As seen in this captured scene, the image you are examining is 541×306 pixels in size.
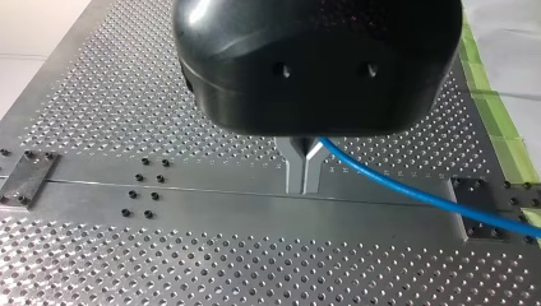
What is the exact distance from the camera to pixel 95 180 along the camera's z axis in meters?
0.552

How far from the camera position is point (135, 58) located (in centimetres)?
74.6

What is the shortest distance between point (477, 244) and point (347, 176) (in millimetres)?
188

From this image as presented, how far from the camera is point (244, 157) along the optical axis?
1.924 feet

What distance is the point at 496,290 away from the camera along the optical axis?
0.460 meters

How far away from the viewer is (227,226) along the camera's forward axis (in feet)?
1.665

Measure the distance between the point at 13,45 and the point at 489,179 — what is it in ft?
6.605

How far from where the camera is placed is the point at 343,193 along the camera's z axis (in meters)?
0.547

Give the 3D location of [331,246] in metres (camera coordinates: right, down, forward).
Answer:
(0.071, 0.104, 0.492)

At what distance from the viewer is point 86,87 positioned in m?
0.686

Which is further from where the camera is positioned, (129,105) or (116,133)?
(129,105)

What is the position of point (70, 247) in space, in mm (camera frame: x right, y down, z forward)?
(-253, 103, 482)

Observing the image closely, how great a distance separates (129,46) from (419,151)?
578mm

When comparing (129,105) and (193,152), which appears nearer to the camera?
(193,152)

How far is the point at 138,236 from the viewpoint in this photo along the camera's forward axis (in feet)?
1.624

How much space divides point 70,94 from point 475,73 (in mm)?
736

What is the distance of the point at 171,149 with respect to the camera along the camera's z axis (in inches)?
23.36

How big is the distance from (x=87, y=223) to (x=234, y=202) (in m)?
0.191

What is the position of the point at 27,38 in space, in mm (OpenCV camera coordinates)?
(-1108, -566, 1737)

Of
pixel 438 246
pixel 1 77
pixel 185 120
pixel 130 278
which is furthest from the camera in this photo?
pixel 1 77

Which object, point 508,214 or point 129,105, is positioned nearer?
point 508,214

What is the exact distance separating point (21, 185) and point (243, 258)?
0.328 meters

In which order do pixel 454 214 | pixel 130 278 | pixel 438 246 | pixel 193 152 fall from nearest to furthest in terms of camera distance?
pixel 130 278, pixel 438 246, pixel 454 214, pixel 193 152
